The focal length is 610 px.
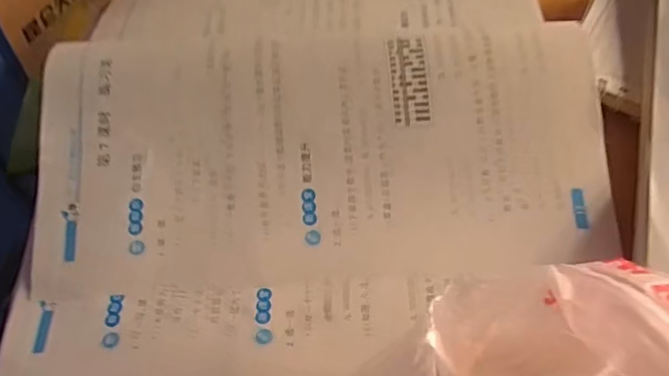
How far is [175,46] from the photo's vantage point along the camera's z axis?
13.73 inches

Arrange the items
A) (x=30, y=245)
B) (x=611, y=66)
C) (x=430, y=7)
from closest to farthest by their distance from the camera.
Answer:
(x=30, y=245) < (x=611, y=66) < (x=430, y=7)

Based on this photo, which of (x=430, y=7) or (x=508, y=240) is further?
(x=430, y=7)

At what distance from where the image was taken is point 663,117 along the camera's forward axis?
1.094ft

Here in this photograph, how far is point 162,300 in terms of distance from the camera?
0.960 feet

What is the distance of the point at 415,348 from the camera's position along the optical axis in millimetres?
204

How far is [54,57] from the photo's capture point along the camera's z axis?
13.50 inches

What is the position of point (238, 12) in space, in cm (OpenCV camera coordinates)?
(-6.5, -11.8, 42.3)

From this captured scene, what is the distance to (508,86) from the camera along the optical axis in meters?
0.331

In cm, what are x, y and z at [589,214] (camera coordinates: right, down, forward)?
(12.9, 1.4, 31.2)

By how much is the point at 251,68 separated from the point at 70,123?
0.331 ft

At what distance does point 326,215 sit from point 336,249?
0.019 m

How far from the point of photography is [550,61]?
0.333 m

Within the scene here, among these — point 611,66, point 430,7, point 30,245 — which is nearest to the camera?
point 30,245

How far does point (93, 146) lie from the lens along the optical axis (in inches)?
12.79

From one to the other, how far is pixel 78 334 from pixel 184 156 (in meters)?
0.104

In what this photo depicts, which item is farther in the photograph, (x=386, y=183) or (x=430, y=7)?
(x=430, y=7)

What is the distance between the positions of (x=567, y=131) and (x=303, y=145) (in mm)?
137

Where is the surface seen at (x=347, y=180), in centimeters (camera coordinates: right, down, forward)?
(0.6, -0.3, 31.6)

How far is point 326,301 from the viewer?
0.291 meters

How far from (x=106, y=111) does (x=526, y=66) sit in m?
0.226

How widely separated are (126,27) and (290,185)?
175 mm
